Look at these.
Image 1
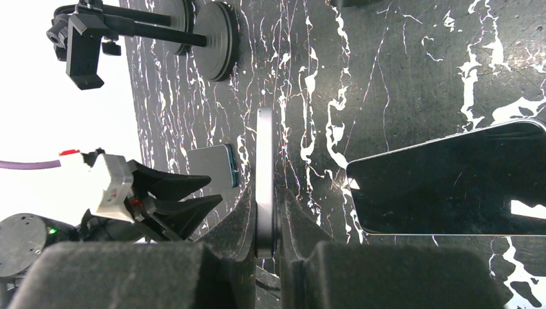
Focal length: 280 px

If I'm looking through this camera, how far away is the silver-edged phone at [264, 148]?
0.123 m
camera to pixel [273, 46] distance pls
0.331 m
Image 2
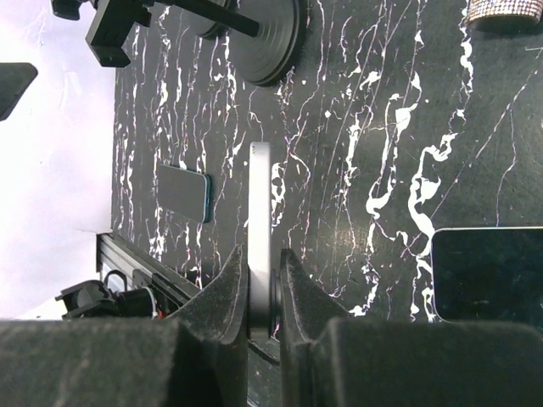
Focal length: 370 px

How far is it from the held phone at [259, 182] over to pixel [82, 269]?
0.889 m
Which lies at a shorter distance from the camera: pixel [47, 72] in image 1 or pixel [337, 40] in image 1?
Pixel [337, 40] in image 1
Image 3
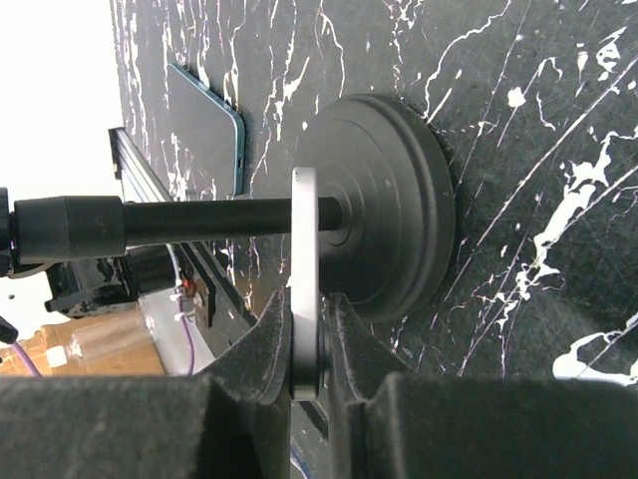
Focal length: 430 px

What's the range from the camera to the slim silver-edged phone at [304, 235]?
0.124 m
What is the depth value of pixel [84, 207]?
0.156 m
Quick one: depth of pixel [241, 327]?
0.452 m
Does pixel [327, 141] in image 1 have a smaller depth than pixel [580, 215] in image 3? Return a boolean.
False
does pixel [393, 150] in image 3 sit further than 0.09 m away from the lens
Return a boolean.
True
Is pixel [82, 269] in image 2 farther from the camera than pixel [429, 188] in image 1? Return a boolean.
True
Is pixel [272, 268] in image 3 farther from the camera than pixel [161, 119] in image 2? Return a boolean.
False
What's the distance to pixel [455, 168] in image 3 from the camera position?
0.179 m
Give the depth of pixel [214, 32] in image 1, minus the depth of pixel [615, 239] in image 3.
0.252 m
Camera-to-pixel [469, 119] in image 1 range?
0.192 m
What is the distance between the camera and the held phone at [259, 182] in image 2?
0.125 m
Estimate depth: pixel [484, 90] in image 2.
0.254 m
